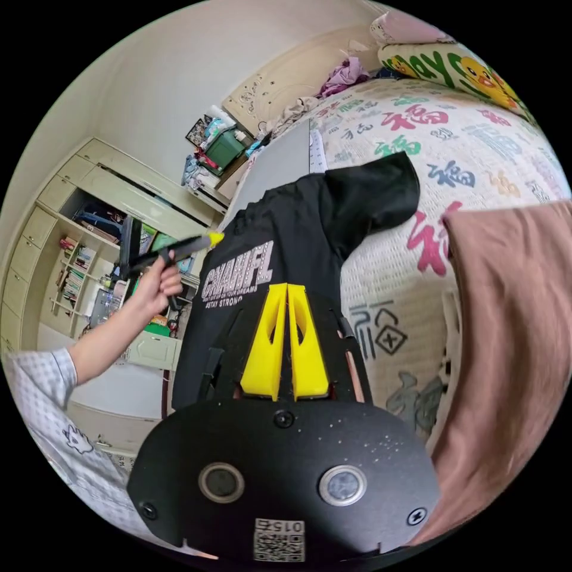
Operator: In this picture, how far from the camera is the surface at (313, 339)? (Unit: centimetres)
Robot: 7.8 cm.
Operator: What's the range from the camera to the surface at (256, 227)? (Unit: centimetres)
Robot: 50.5 cm.
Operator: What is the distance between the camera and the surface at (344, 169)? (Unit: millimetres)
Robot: 315 mm.
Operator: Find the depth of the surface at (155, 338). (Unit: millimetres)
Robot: 1759 mm.
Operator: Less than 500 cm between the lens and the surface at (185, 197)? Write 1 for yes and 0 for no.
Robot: 1
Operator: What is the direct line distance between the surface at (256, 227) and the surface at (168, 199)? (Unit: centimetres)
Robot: 258.9 cm.
